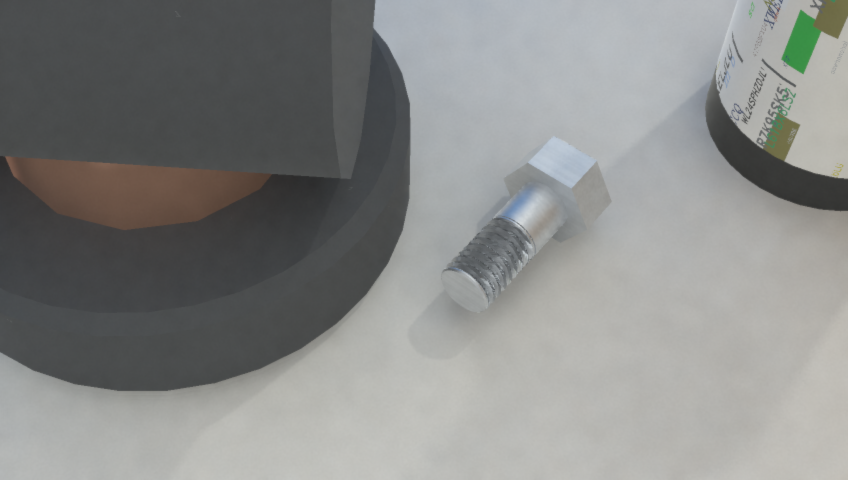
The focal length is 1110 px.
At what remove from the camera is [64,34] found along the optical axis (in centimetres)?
21.1

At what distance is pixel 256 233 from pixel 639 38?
0.531 ft

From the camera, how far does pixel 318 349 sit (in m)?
0.297

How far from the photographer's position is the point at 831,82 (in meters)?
0.291

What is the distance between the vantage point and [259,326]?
0.273 meters

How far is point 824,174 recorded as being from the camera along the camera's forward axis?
31.7cm

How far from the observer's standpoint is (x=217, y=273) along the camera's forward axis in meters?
0.268

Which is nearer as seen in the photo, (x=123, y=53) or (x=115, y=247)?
(x=123, y=53)

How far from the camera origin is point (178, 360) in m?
0.273

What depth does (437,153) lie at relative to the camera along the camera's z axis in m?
0.338

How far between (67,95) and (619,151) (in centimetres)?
17.8

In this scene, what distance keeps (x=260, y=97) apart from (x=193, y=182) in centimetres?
5.6

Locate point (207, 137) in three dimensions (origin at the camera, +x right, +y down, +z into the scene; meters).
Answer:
(-0.045, -0.021, 0.229)

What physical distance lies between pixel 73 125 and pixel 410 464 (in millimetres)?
116

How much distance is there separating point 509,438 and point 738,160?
0.116 m

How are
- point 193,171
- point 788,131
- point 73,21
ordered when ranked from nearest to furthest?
point 73,21 < point 193,171 < point 788,131

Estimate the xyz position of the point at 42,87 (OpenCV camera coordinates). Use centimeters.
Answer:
(-7.5, -3.0, 21.9)

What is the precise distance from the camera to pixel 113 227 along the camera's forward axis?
276mm

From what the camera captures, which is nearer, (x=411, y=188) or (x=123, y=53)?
(x=123, y=53)

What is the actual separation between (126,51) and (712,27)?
227 millimetres

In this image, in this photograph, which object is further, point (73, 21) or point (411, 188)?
point (411, 188)

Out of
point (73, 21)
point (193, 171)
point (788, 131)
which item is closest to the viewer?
point (73, 21)

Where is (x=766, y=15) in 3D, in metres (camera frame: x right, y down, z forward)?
(0.092, -0.060, 0.297)
